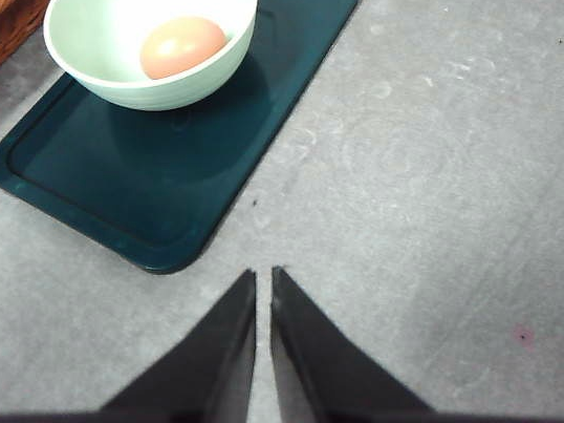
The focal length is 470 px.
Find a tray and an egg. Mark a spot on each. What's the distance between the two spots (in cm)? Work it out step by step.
Tray: at (145, 182), depth ~ 30.1 cm
Egg: at (187, 40), depth ~ 30.1 cm
Gap across the image ~ 9.4 cm
Depth gap = 30.1 - 30.1 = 0.0 cm
Distance = sqrt(gap across the image**2 + depth gap**2) = sqrt(9.4**2 + 0.0**2) = 9.4 cm
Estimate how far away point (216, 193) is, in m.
0.288
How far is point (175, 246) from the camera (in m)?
0.273
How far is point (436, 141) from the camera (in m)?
0.299
